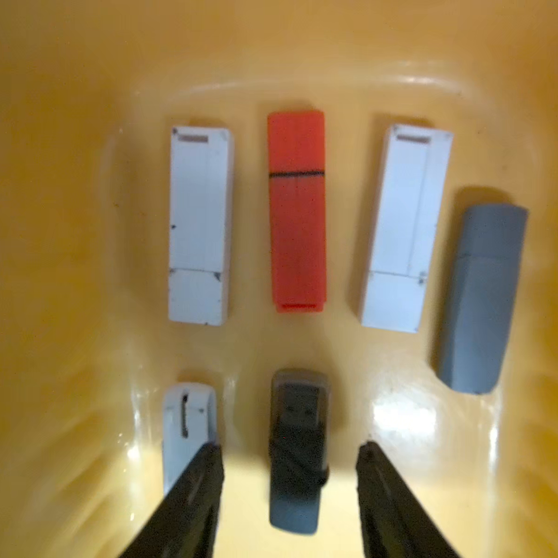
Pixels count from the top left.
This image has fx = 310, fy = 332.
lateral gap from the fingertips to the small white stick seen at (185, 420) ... left by 4 cm
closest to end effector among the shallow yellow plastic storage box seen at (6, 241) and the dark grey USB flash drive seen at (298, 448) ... the dark grey USB flash drive
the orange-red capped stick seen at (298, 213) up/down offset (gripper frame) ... up by 6 cm
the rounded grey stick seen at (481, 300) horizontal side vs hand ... right
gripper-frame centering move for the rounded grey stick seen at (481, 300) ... right by 6 cm, up by 4 cm
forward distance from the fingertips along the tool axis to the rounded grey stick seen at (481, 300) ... 2 cm
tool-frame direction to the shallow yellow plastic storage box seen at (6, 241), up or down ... up
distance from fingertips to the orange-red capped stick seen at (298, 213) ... 7 cm
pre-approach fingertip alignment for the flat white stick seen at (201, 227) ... left by 3 cm, up by 6 cm
